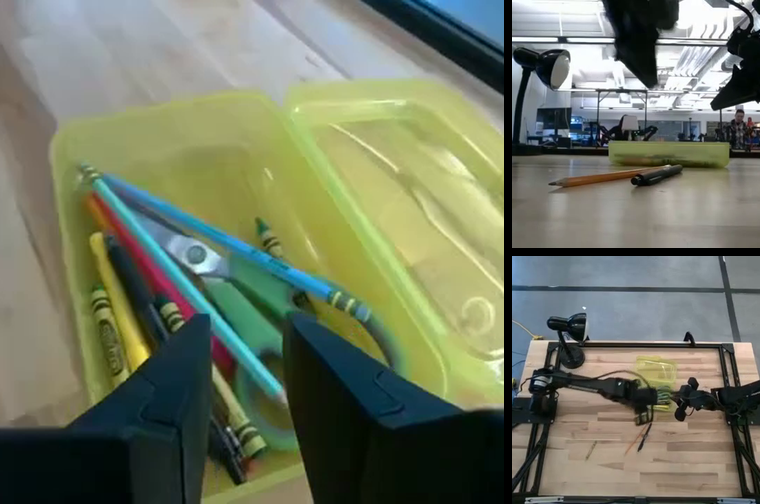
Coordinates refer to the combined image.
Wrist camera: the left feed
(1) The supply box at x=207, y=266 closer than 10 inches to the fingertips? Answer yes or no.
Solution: yes
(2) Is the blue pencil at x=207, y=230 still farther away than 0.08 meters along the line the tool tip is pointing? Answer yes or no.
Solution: yes
